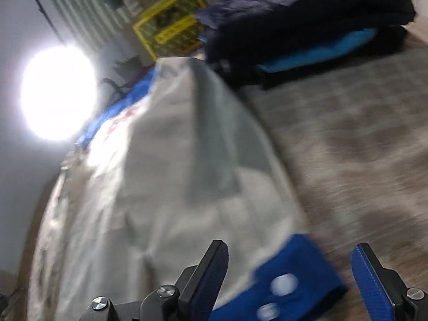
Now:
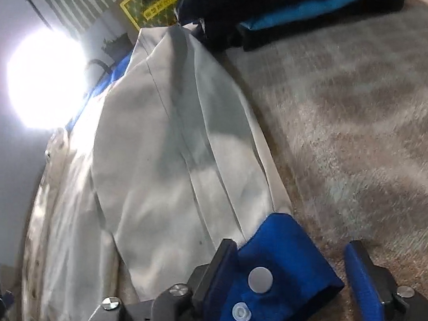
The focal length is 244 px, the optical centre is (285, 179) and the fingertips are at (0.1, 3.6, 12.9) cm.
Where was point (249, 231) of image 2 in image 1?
[274, 249]
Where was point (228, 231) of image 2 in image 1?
[253, 249]
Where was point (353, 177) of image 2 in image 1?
[356, 205]
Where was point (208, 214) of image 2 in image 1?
[236, 236]
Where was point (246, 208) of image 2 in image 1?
[271, 231]
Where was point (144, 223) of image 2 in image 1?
[176, 243]
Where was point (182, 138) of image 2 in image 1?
[208, 168]
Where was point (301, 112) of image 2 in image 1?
[313, 152]
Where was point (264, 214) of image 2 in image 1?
[287, 235]
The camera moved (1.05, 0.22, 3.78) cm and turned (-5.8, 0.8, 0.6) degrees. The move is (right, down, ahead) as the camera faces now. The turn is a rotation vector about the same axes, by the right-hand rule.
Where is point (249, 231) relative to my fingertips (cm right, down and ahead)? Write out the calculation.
Match in image 1: (274, 249)
Lens distortion: too large to triangulate
Depth by eye ≈ 13.7 cm
Right of the camera = (x - centre x) × depth / focal length = (249 - 285) × 13.7 / 244 = -2.0 cm
Down from the camera = (y - centre y) × depth / focal length = (231 - 179) × 13.7 / 244 = 2.9 cm
From the fingertips = (right, down, depth) - fingertips = (-2.0, 2.9, 13.7) - (0.1, 3.6, 12.9) = (-2.1, -0.7, 0.8) cm
Between the fingers? maybe
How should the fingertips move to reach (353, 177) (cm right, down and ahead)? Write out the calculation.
Match in image 1: (356, 205)
Lens distortion: small
With the camera's turn undone = (356, 205) rotated by (5.8, -0.8, -0.6) degrees = (352, 179)
Parallax in y = 179 - 177 = 2 px, too small to triangulate
Depth by eye ≈ 13.5 cm
Right of the camera = (x - centre x) × depth / focal length = (353 - 285) × 13.5 / 244 = 3.8 cm
Down from the camera = (y - centre y) × depth / focal length = (177 - 179) × 13.5 / 244 = -0.1 cm
From the fingertips = (right, down, depth) - fingertips = (3.8, -0.1, 13.5) - (0.1, 3.6, 12.9) = (3.7, -3.7, 0.6) cm
Between the fingers? no
